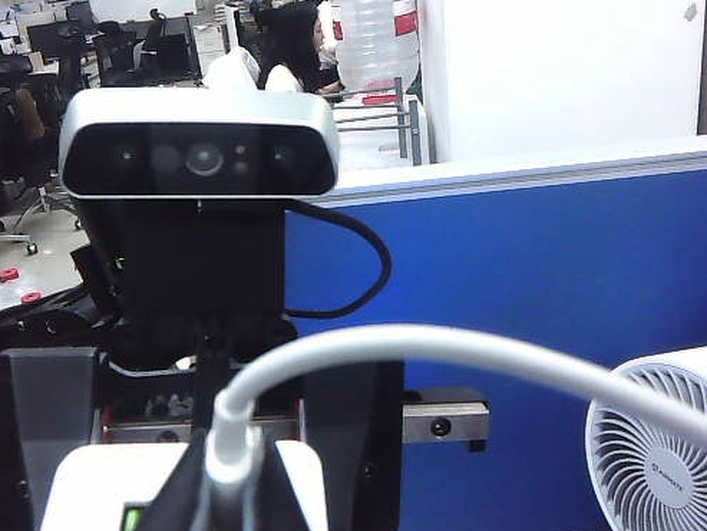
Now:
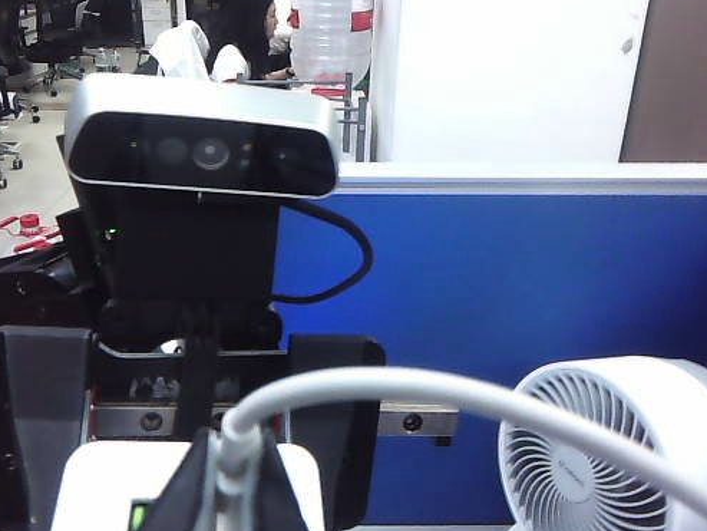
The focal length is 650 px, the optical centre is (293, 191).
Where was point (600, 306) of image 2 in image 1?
[677, 294]
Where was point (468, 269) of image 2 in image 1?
[525, 267]
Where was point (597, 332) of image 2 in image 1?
[677, 322]
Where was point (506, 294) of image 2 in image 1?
[571, 290]
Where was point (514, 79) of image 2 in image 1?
[570, 63]
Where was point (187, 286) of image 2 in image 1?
moved
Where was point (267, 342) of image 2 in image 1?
moved
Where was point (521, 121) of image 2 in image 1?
[584, 105]
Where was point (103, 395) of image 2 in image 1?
moved
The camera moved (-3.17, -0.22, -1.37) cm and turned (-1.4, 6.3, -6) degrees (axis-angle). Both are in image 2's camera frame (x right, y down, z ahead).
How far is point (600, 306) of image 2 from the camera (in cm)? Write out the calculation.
In image 1: (677, 294)
Lens distortion: small
With the camera's turn undone = (677, 294) rotated by (1.4, -6.3, 6) degrees = (574, 306)
Parallax in x = 574 − 600 = -26 px
Pixels from centre = 574 − 293 = 281 px
Depth = (focal length × move right − pixels from centre × move ahead) ÷ parallax = (650 × (-3.17) − 281 × (-1.37)) ÷ (-26) = (-2060.5 − (-384.97)) ÷ (-26) = -1675.53 ÷ (-26) = 64.4 cm
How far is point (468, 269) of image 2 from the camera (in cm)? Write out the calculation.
In image 1: (525, 267)
Lens distortion: small
With the camera's turn undone = (525, 267) rotated by (1.4, -6.3, 6) degrees = (439, 268)
Parallax in x = 439 − 468 = -29 px
Pixels from centre = 439 − 293 = 146 px
Depth = (focal length × move right − pixels from centre × move ahead) ÷ parallax = (650 × (-3.17) − 146 × (-1.37)) ÷ (-29) = (-2060.5 − (-200.02)) ÷ (-29) = -1860.48 ÷ (-29) = 64.2 cm
